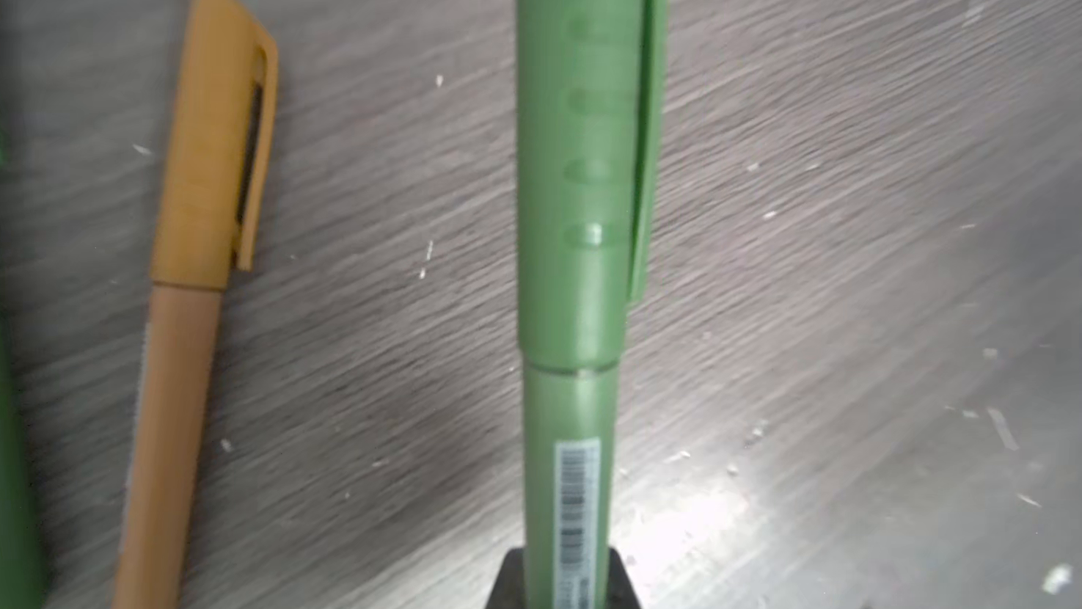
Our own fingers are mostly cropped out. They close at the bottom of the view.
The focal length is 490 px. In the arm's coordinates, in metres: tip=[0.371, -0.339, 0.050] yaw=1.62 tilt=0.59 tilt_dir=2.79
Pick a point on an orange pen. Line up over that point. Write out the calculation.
Orange pen: pixel (224, 118)
Going straight down, the gripper lands at: (518, 519)
Offset right in the picture ≈ -0.065 m
Offset up in the picture ≈ 0.087 m
Picture right, in the arm's axes = (cos(yaw), sin(yaw)) = (cos(1.62), sin(1.62)) = (-0.049, 0.999)
Picture up, in the arm's axes = (-sin(yaw), cos(yaw)) = (-0.999, -0.049)
Move = offset right × picture right + offset up × picture up = -0.065 × (-0.049, 0.999) + 0.087 × (-0.999, -0.049) = (-0.084, -0.069) m
Target = tip + move = (0.371, -0.339) + (-0.084, -0.069) = (0.287, -0.408) m
Length of the move = √((-0.084)² + (-0.069)²) = 0.109 m
Lined up before the move (within 0.02 m)? 0.109 ≥ 0.02, so no
